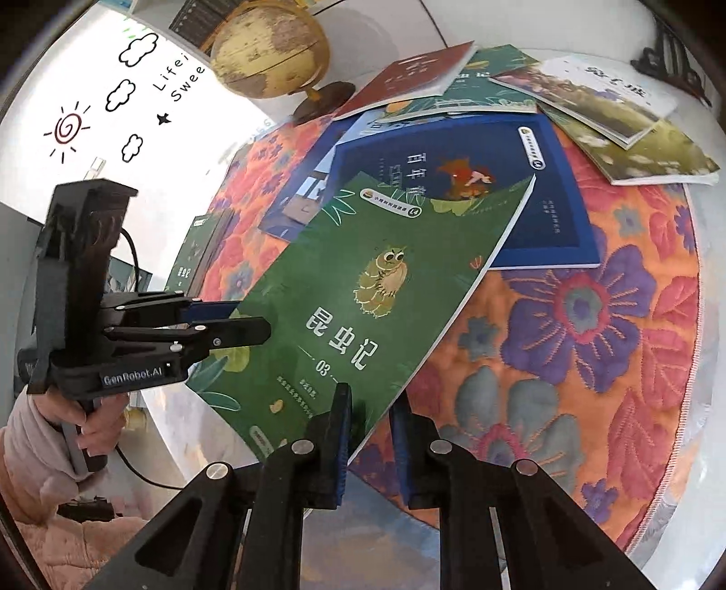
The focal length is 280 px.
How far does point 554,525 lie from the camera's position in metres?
0.044

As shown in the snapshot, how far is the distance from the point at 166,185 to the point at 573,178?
1.807 metres

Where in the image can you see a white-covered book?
(608, 91)

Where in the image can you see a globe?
[272, 54]

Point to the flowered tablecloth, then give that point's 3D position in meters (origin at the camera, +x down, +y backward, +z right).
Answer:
(590, 317), at (-0.002, -0.126, 0.132)

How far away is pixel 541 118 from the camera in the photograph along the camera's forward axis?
166mm

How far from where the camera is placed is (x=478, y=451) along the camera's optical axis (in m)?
0.144

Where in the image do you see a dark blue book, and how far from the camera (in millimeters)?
[550,198], 153 millimeters

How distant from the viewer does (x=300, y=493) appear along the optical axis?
0.215 ft

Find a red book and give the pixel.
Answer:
[413, 73]

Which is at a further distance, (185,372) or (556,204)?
(556,204)

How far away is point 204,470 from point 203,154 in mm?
1886

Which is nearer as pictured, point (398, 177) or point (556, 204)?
point (556, 204)

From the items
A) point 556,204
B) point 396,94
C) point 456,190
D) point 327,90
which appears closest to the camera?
point 556,204

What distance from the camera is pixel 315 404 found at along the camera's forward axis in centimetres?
15.9

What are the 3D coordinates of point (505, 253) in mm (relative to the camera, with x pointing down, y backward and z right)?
(-45, -164, 92)

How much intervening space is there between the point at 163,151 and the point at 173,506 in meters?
1.857

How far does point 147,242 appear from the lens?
47.01 inches

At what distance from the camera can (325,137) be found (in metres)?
0.320

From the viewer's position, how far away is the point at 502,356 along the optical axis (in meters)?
0.152

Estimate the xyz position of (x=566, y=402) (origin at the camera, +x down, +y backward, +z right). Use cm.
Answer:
(4.5, -12.3, 11.3)

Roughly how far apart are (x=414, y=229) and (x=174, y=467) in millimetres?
2559

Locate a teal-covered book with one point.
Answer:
[488,86]
